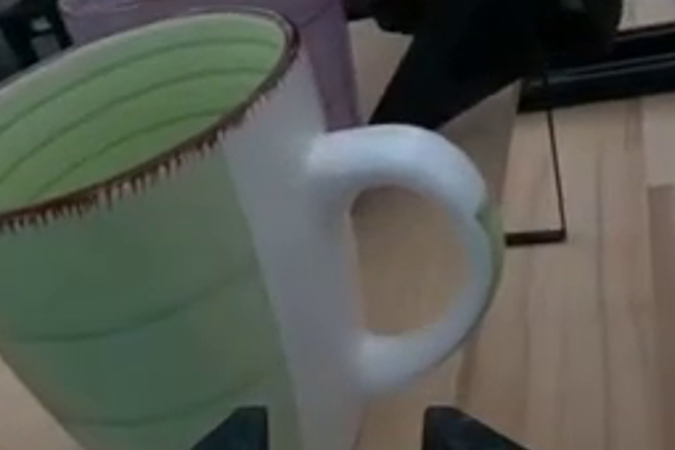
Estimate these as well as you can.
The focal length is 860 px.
Prompt: The white handle seen at column 385, row 154 is the target. Which way does the green mug seen at column 131, row 191 have to move in the image to reach it, right or left?
Response: right

Prompt: Is the green mug seen at column 131, row 191 broader than 80 millimetres?
Response: Yes

